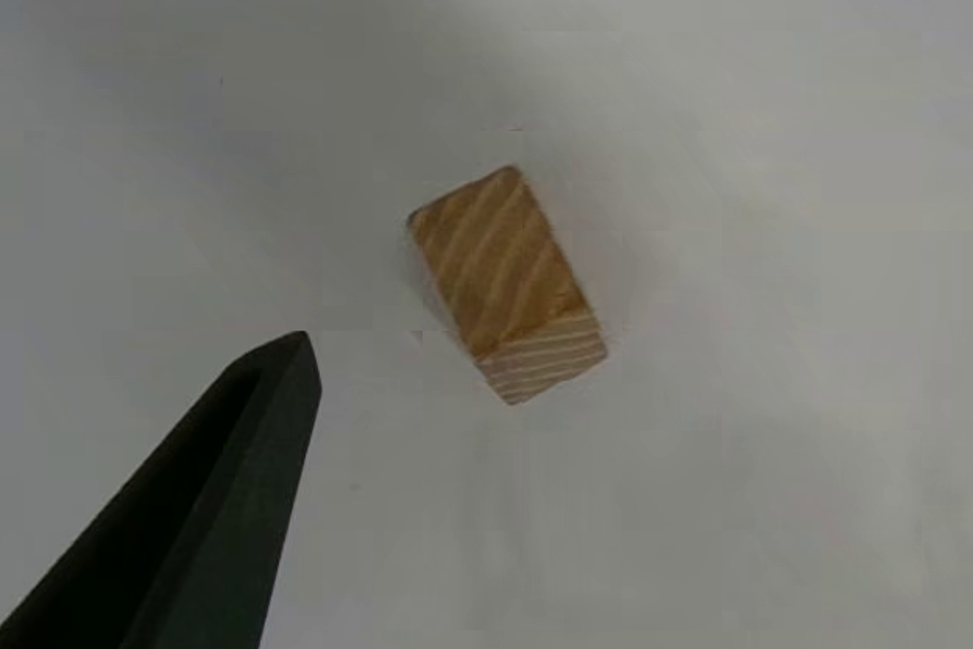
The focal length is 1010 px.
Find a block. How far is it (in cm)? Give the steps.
Position in the image: (507, 286)
Endpoints: (459, 190), (554, 383)
Size in pixels = sqrt((554 - 459)^2 + (383 - 190)^2) = 215 px
Real size: about 4.6 cm
Distance = focal length * real size / size in pixels = 1010 * 4.6 / 215 = 21.6 cm
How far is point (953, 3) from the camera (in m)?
0.214
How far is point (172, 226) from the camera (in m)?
0.194
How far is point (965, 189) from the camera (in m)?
0.233
